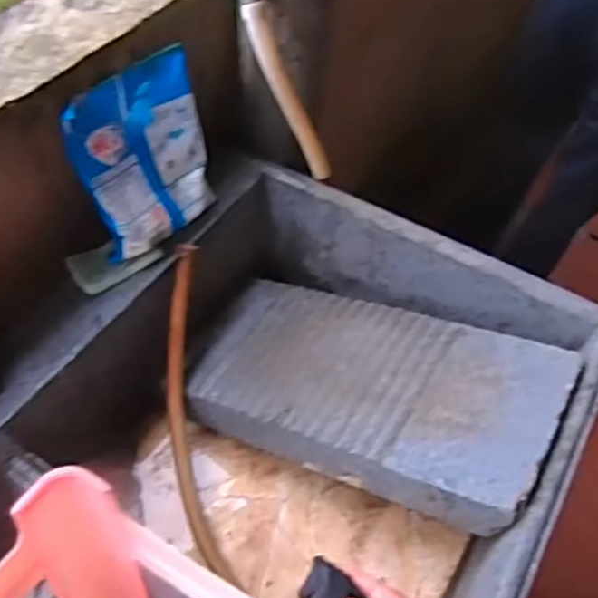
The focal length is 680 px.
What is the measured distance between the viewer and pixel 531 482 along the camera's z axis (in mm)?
641

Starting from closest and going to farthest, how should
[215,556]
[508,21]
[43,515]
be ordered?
1. [43,515]
2. [215,556]
3. [508,21]

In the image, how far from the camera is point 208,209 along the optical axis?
873 millimetres

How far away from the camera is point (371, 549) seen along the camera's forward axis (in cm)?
77.9

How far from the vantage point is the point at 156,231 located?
0.801 m

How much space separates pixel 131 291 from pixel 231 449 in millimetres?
237

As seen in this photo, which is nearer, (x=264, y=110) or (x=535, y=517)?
(x=535, y=517)

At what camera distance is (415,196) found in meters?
2.149

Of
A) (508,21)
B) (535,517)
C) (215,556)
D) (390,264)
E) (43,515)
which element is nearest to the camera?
(43,515)

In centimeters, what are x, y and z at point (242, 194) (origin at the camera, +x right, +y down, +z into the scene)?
(-7.8, -14.3, 92.8)

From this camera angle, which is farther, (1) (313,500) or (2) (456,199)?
(2) (456,199)

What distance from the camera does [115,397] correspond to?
2.723 feet

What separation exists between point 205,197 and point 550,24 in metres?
0.943

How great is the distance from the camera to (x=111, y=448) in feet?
2.723

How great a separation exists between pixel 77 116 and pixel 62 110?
0.015 meters

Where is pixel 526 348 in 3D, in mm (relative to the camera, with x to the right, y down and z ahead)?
(259, 56, 769)

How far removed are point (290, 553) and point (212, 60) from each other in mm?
625

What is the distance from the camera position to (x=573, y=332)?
0.835m

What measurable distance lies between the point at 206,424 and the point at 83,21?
48.1 centimetres

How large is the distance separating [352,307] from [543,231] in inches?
38.90

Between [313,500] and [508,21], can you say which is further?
[508,21]

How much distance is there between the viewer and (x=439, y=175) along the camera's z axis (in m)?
2.120

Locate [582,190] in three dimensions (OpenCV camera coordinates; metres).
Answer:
(0.657, -0.251, 1.579)
